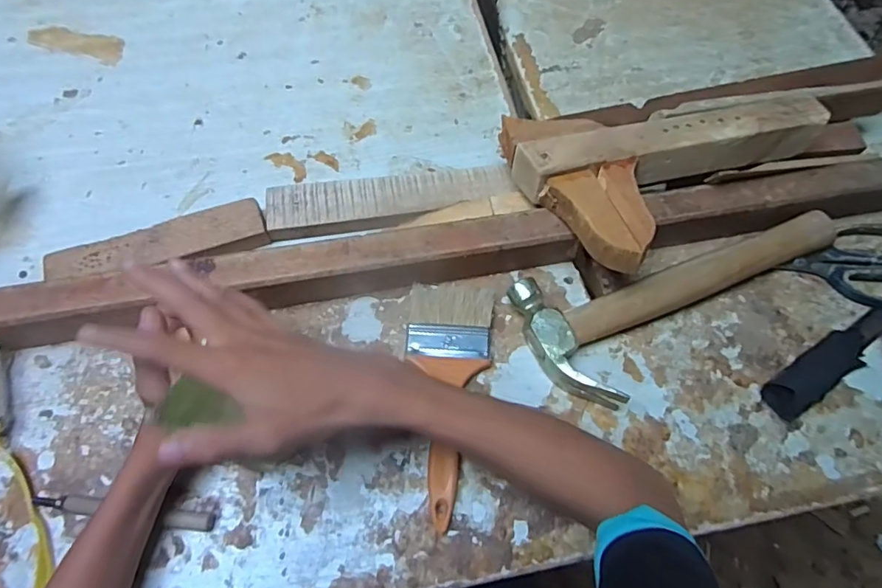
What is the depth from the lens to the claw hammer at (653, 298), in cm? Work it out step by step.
Edge pixels: (512, 306), (838, 233)
Real size parallel to the image plane ≈ 28.9 cm
Size in pixels = √((838 − 512)² + (306 − 233)²) = 334 px
Focal length ≈ 520 px
Depth = focal length × real size ÷ size in pixels = 520 × 28.9 ÷ 334 = 45.0 cm
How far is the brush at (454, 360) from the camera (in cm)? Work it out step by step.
Edge pixels: (448, 286), (440, 536)
Real size parallel to the image plane ≈ 19.9 cm
Size in pixels = √((448 − 440)² + (536 − 286)²) = 250 px
Depth = focal length × real size ÷ size in pixels = 520 × 19.9 ÷ 250 = 41.4 cm
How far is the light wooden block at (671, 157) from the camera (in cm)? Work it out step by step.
Edge pixels: (511, 175), (828, 121)
Real size parallel to the image plane ≈ 28.4 cm
Size in pixels = √((828 − 511)² + (175 − 121)²) = 322 px
Depth = focal length × real size ÷ size in pixels = 520 × 28.4 ÷ 322 = 45.9 cm
